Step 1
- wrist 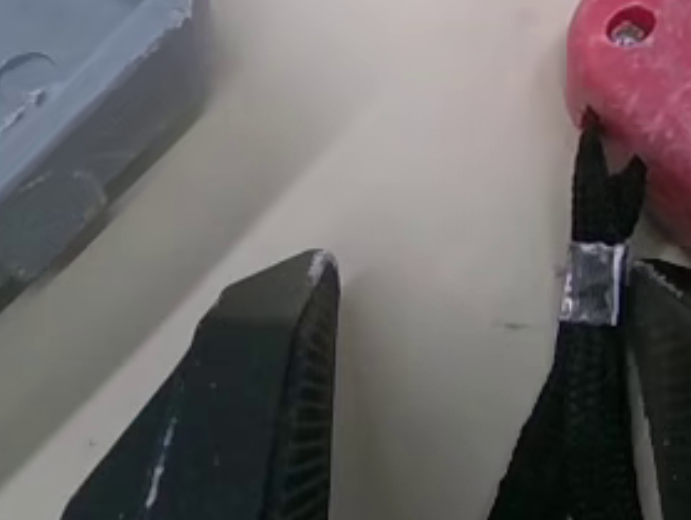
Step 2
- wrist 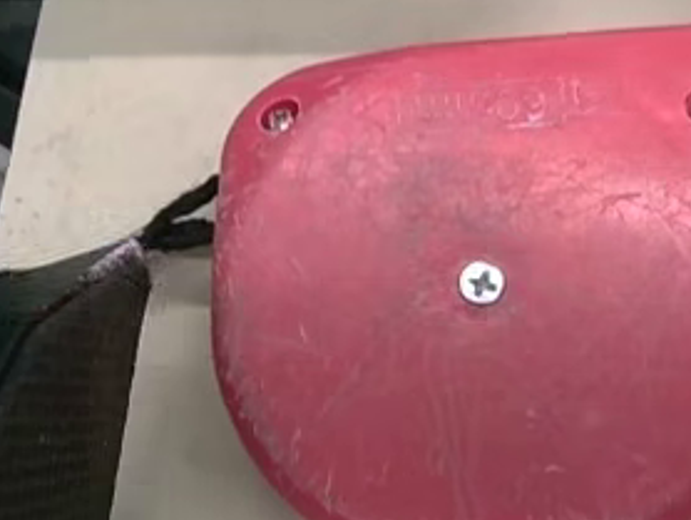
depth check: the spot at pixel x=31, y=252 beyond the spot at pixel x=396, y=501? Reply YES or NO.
YES
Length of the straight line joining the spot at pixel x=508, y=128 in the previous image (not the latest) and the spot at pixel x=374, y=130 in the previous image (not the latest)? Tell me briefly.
Just about 1.5cm.
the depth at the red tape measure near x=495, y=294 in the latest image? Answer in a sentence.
I'd say 9.2cm.
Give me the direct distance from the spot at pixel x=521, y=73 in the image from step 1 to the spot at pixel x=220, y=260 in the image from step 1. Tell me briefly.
Around 4.1cm, point to point.
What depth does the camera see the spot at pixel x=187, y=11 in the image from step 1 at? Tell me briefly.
9.5cm, roughly.
